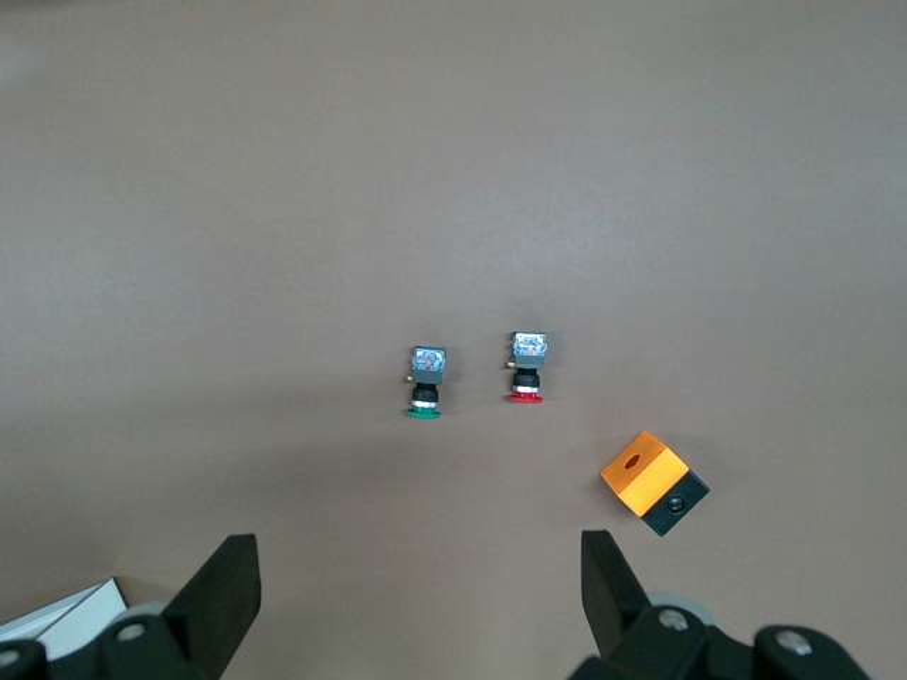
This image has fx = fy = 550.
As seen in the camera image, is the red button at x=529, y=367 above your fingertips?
Yes

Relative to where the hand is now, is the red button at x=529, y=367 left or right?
Right

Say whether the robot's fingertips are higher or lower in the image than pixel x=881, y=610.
Higher

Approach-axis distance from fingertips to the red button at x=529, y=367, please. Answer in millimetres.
434 millimetres

